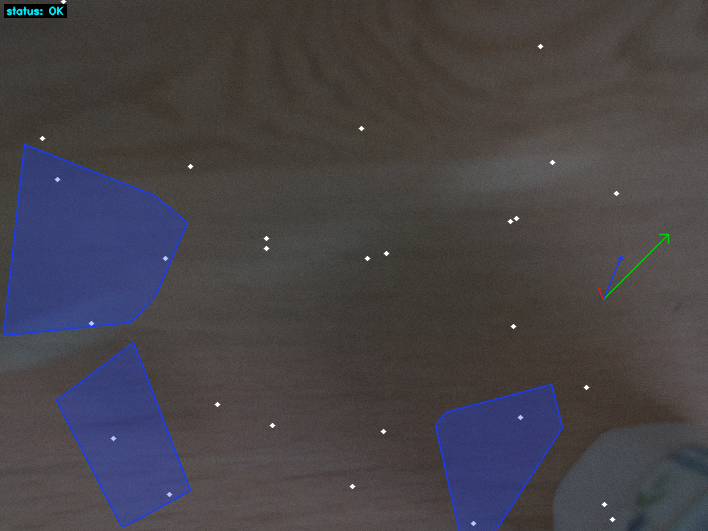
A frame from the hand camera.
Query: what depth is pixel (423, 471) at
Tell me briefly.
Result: About 189 millimeters from the camera.
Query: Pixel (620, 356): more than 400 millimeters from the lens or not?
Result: no
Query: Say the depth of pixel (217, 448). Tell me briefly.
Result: Maybe 189 millimeters.
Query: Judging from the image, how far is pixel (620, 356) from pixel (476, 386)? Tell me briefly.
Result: Approximately 41 millimeters.
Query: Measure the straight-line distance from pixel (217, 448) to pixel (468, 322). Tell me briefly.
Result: Estimated: 79 millimeters.
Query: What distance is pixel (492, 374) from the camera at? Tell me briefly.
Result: About 189 millimeters.
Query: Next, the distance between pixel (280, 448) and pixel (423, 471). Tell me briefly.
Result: roughly 41 millimeters
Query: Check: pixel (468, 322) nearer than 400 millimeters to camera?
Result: yes
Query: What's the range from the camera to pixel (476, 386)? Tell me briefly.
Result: That's 189 millimeters.
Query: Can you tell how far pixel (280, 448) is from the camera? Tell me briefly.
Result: Its depth is about 189 millimeters.
